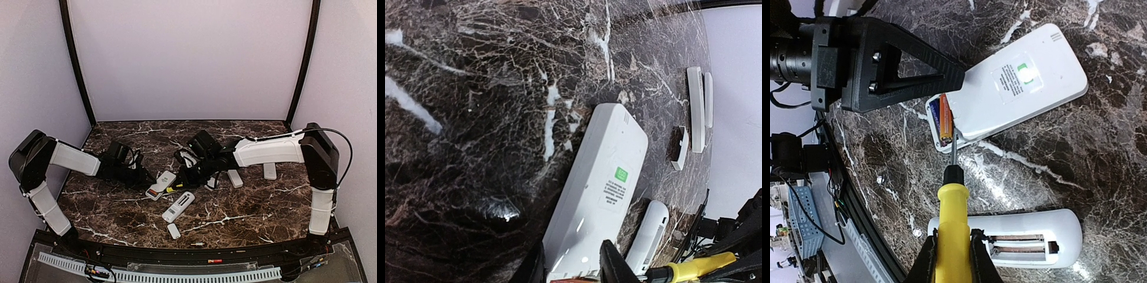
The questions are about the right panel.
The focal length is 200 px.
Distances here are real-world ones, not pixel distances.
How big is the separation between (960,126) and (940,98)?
3.4cm

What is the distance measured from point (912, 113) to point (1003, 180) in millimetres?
127

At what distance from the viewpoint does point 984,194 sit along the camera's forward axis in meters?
0.167

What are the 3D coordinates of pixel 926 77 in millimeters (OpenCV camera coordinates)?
(-20, -49, 147)

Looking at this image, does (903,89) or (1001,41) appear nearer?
(903,89)

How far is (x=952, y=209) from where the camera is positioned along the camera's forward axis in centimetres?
10.2

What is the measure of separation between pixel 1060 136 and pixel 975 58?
99 millimetres

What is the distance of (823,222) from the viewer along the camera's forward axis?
0.505 m

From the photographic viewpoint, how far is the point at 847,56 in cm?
10.9

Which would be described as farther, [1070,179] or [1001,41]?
[1001,41]

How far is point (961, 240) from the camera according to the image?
0.086m

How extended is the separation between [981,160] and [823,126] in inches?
16.88

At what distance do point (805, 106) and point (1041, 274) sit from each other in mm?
665

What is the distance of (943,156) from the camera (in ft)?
0.643

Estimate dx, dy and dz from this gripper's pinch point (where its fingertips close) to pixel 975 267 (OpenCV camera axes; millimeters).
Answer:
(8, -5, -29)

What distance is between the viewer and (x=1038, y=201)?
0.138m

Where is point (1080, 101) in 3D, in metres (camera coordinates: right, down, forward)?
(0.088, -0.028, 0.118)

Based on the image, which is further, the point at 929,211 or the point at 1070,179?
the point at 929,211

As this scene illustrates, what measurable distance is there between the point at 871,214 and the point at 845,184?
0.334 feet

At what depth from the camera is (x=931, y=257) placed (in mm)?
71

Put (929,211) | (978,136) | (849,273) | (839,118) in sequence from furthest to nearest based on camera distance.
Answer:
1. (849,273)
2. (839,118)
3. (929,211)
4. (978,136)

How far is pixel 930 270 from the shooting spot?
0.063m

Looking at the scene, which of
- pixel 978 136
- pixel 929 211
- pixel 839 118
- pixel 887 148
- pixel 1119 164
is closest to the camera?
pixel 1119 164

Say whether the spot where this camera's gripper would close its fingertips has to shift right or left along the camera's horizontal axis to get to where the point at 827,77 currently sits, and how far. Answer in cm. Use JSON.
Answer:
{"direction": "left", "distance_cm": 7.8}

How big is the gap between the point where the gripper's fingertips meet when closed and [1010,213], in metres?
0.075

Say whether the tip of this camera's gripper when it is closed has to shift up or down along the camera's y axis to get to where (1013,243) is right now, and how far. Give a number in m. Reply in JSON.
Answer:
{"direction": "down", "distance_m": 0.024}

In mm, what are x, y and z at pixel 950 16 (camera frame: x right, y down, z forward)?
(-2, -135, 189)
